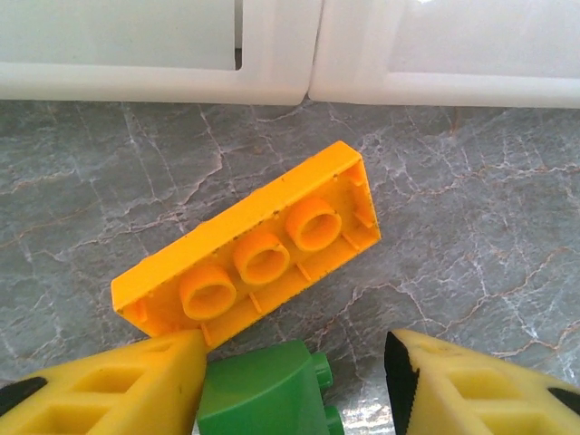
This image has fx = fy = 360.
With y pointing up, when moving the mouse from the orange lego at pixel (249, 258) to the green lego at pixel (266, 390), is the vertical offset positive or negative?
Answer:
negative
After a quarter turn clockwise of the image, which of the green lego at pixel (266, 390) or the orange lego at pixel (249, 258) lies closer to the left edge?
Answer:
the green lego
